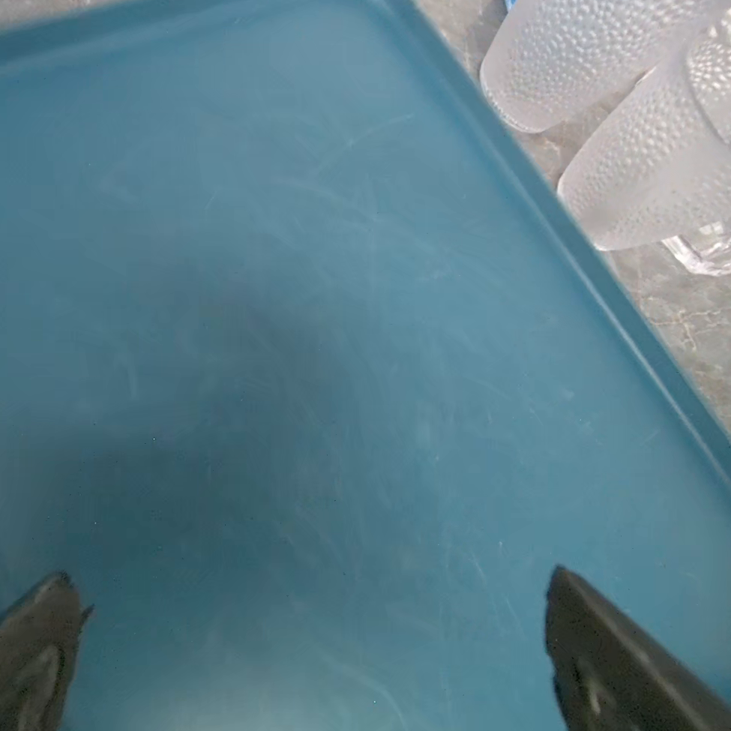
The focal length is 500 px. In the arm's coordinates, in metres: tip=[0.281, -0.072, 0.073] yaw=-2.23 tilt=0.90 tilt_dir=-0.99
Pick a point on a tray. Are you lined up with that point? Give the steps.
Tray: at (236, 347)
Going straight down, the gripper lands at: (224, 568)
Offset right in the picture ≈ 0.002 m
Offset up in the picture ≈ 0.066 m
Picture right, in the arm's axes = (cos(yaw), sin(yaw)) = (cos(-2.23), sin(-2.23)) = (-0.612, -0.790)
Picture up, in the arm's axes = (-sin(yaw), cos(yaw)) = (0.790, -0.612)
Move = offset right · picture right + offset up · picture up = 0.002 · (-0.612, -0.790) + 0.066 · (0.790, -0.612) = (0.051, -0.042) m
Goal = tip + move = (0.281, -0.072) + (0.051, -0.042) = (0.332, -0.114) m
Length of the move = √(0.051² + (-0.042)²) = 0.066 m
Lined up (within 0.02 m)? 0.066 ≥ 0.02, so no
